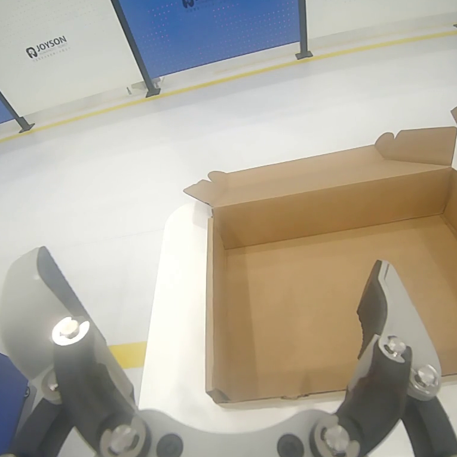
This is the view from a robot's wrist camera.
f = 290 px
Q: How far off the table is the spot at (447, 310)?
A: 0.0 in
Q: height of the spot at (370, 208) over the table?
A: 1.0 in
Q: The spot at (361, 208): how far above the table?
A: 1.1 in
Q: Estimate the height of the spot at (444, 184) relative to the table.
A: 1.8 in
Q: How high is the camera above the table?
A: 12.5 in
